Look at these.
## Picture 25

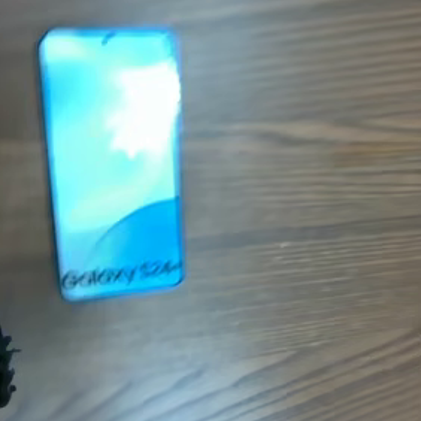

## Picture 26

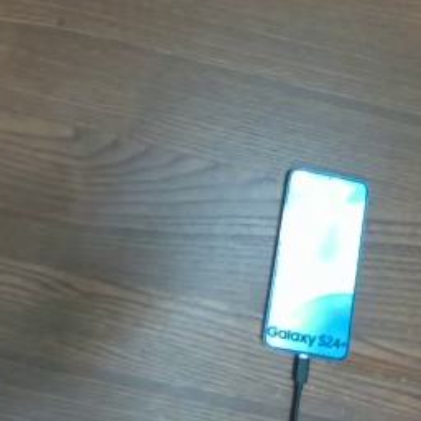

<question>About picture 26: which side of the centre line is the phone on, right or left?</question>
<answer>Right.</answer>
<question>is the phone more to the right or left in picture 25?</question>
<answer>Left.</answer>
